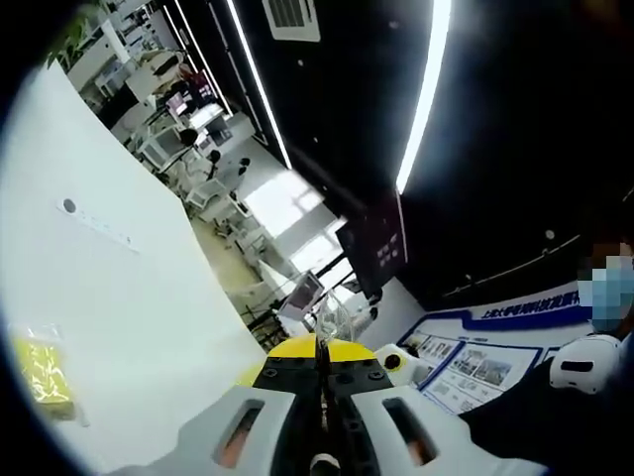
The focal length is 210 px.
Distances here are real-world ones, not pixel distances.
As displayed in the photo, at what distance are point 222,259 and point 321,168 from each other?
9.282ft

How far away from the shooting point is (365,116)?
246.3 cm

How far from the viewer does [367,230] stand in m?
0.869

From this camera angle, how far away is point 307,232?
17.146ft

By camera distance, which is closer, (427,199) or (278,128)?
(427,199)

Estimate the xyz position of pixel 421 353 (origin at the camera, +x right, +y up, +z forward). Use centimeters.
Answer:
(151.7, -173.2, 254.5)

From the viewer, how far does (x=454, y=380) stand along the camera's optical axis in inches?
53.70

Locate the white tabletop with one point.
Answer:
(120, 297)

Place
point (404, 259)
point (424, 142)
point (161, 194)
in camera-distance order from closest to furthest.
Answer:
point (161, 194), point (404, 259), point (424, 142)

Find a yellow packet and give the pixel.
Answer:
(39, 368)

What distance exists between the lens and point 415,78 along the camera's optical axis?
1.466 meters

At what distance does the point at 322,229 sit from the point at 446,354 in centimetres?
399.5

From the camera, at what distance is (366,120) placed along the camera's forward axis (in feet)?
8.238

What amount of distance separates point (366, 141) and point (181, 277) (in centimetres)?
298.2

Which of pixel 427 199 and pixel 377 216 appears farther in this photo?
pixel 427 199

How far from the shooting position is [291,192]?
5.589 meters

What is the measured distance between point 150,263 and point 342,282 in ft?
5.321

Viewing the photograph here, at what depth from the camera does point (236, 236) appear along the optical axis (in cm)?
449.7

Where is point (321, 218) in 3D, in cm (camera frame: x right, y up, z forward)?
(2.0, 50.1, 536.5)
